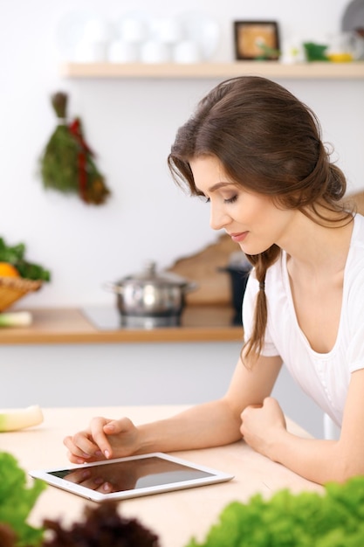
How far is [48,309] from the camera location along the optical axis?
339 centimetres

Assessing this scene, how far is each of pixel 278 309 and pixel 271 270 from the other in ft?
0.26

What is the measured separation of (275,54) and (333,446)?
2269 millimetres

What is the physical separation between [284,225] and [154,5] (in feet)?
7.08

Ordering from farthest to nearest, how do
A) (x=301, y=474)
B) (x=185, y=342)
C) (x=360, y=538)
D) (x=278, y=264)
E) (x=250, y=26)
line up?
(x=250, y=26)
(x=185, y=342)
(x=278, y=264)
(x=301, y=474)
(x=360, y=538)

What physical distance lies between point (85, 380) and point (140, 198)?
0.86 metres

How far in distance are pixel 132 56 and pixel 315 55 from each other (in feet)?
2.28

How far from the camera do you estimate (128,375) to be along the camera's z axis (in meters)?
2.95

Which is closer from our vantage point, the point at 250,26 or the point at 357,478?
the point at 357,478

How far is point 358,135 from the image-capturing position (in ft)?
11.8

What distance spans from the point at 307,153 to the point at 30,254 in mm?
2073

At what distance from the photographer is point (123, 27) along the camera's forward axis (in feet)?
10.8

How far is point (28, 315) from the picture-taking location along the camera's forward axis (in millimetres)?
2996

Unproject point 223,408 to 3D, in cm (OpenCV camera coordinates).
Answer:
(8, 25, 168)

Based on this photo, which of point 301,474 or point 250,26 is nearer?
point 301,474

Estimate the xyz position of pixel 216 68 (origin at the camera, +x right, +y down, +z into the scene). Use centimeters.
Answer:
(12, -74, 324)

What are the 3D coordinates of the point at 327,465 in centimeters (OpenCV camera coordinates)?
(22, 29, 135)

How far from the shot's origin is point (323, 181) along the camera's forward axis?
59.3 inches

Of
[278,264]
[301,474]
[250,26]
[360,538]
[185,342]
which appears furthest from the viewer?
[250,26]

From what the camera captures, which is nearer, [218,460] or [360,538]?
[360,538]

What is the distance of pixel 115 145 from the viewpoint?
3.44 m

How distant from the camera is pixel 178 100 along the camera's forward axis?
3477 mm

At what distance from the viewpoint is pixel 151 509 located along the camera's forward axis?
1.15 metres
